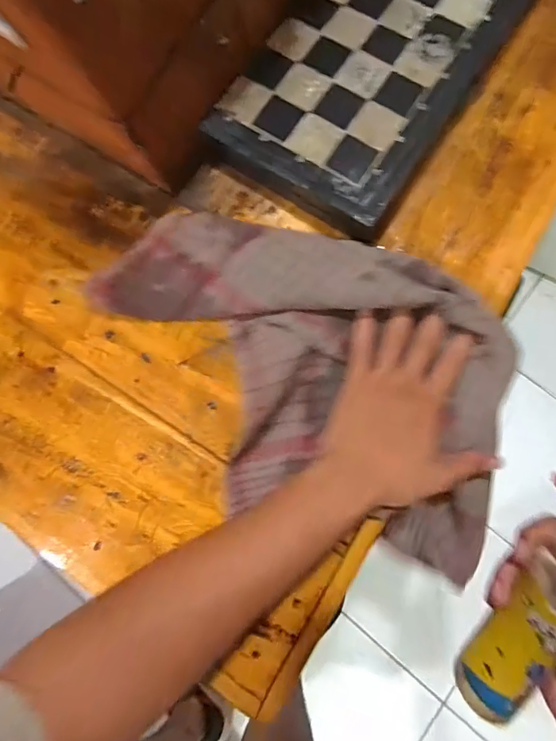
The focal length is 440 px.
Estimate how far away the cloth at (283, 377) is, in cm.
41.8
